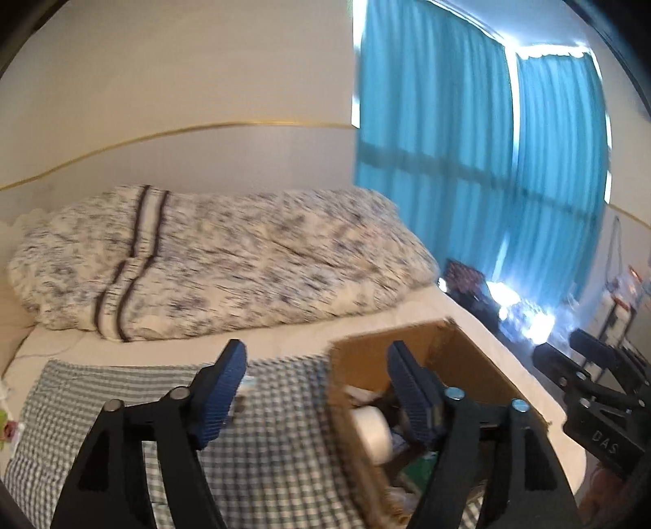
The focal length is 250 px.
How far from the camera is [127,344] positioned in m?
0.514

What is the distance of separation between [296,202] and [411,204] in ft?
3.167

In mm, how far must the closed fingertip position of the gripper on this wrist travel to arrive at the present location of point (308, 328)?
495

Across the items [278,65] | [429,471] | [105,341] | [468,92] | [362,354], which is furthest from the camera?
[468,92]

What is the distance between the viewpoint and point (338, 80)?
103.1 centimetres

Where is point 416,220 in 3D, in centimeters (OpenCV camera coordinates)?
(68.4, -39.8, 158.2)

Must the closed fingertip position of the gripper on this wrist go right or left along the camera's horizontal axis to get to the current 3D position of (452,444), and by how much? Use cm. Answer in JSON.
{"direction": "right", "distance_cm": 4.3}

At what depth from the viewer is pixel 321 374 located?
474 millimetres

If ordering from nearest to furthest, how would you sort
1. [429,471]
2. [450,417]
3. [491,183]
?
[450,417] → [429,471] → [491,183]

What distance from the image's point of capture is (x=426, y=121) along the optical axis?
49.56 inches

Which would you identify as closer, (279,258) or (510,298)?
(279,258)

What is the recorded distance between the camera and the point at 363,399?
0.375m

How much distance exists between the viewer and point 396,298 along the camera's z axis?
0.656 metres

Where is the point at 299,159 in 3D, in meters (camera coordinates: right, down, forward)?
(-0.083, -0.622, 1.199)

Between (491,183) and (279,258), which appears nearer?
(279,258)

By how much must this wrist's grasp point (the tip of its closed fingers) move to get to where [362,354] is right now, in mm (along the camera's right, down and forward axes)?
(73, 83, 244)

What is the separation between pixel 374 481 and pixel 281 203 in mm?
868

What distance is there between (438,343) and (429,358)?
4.0 cm

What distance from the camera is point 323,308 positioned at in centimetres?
62.0

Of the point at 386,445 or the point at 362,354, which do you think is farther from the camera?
the point at 362,354

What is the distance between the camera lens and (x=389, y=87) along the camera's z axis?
1130 millimetres

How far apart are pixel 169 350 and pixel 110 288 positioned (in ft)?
1.008

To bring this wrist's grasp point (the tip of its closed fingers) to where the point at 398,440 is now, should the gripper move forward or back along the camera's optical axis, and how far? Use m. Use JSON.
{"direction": "forward", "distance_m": 0.153}

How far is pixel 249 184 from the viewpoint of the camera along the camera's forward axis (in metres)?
1.192

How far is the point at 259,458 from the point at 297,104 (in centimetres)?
139.5

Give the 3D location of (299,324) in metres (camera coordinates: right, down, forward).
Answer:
(-0.041, 0.115, 0.630)

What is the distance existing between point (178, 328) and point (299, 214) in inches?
20.90
